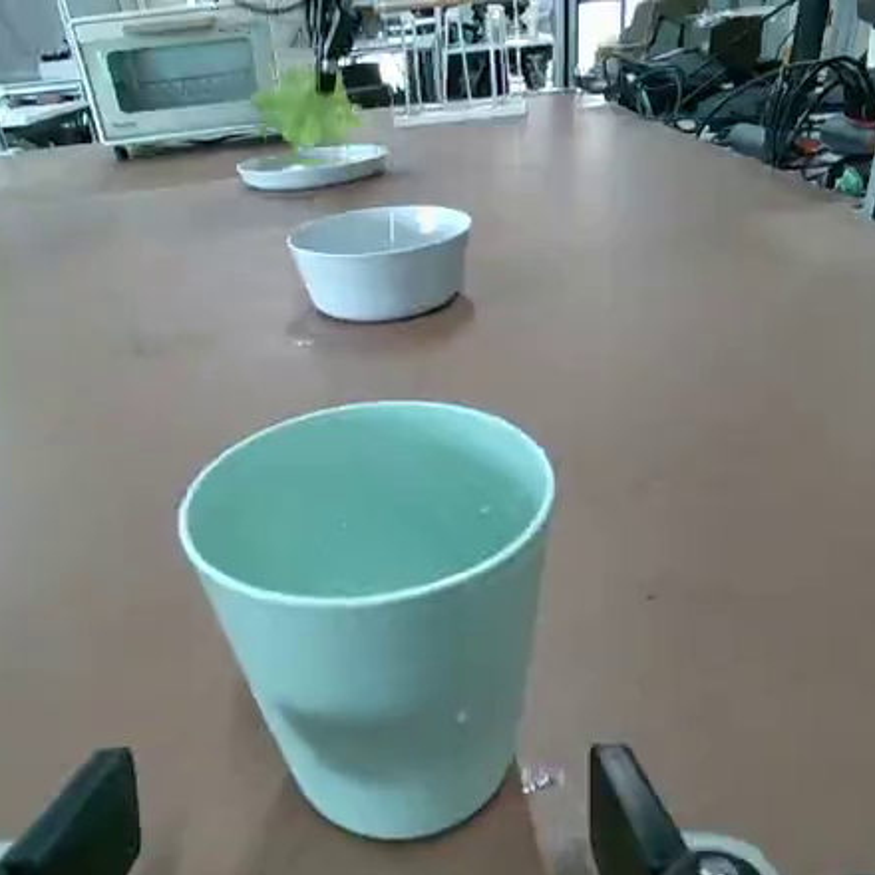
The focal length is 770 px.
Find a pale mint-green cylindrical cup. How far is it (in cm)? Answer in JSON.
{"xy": [372, 615], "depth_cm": 13.0}
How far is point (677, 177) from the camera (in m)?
0.76
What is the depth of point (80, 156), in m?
1.35
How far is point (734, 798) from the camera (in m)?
0.18
